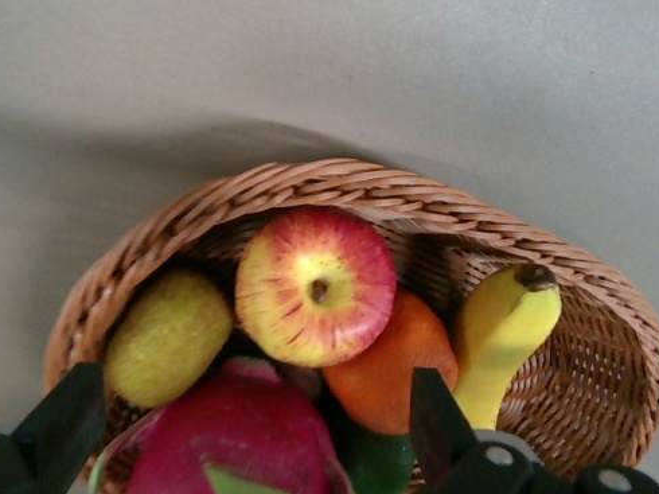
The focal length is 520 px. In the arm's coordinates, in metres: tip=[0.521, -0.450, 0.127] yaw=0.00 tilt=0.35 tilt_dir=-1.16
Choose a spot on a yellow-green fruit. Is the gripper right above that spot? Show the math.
Yellow-green fruit: pixel (166, 337)
Going straight down, the gripper lands at: (245, 299)
Error right in the image ≈ -0.035 m
Error up in the image ≈ -0.019 m
Image right, in the arm's axes = (cos(yaw), sin(yaw)) = (cos(0.00), sin(0.00)) = (1.000, 0.000)
Image up, in the arm's axes = (-sin(yaw), cos(yaw)) = (0.000, 1.000)
Move = error right × image right + error up × image up = -0.035 × (1.000, 0.000) + (-0.019) × (0.000, 1.000) = (-0.035, -0.019) m
Goal = tip + move = (0.521, -0.450) + (-0.035, -0.019) = (0.486, -0.469) m
Length of the move = √((-0.035)² + (-0.019)²) = 0.040 m
Lined up (within 0.02 m)? 0.040 ≥ 0.02, so no
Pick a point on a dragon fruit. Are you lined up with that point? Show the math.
Dragon fruit: pixel (241, 443)
Going straight down, the gripper lands at: (245, 299)
Error right in the image ≈ -0.007 m
Error up in the image ≈ -0.060 m
Image right, in the arm's axes = (cos(yaw), sin(yaw)) = (cos(0.00), sin(0.00)) = (1.000, 0.000)
Image up, in the arm's axes = (-sin(yaw), cos(yaw)) = (0.000, 1.000)
Move = error right × image right + error up × image up = -0.007 × (1.000, 0.000) + (-0.060) × (0.000, 1.000) = (-0.007, -0.060) m
Goal = tip + move = (0.521, -0.450) + (-0.007, -0.060) = (0.514, -0.510) m
Length of the move = √((-0.007)² + (-0.060)²) = 0.060 m
Lined up (within 0.02 m)? 0.060 ≥ 0.02, so no
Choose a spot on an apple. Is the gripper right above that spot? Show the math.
Apple: pixel (316, 287)
Going straight down, the gripper lands at: (245, 299)
Error right in the image ≈ 0.029 m
Error up in the image ≈ 0.005 m
Image right, in the arm's axes = (cos(yaw), sin(yaw)) = (cos(0.00), sin(0.00)) = (1.000, 0.000)
Image up, in the arm's axes = (-sin(yaw), cos(yaw)) = (0.000, 1.000)
Move = error right × image right + error up × image up = 0.029 × (1.000, 0.000) + 0.005 × (0.000, 1.000) = (0.029, 0.005) m
Goal = tip + move = (0.521, -0.450) + (0.029, 0.005) = (0.550, -0.445) m
Length of the move = √(0.029² + 0.005²) = 0.029 m
Lined up (within 0.02 m)? 0.029 ≥ 0.02, so no
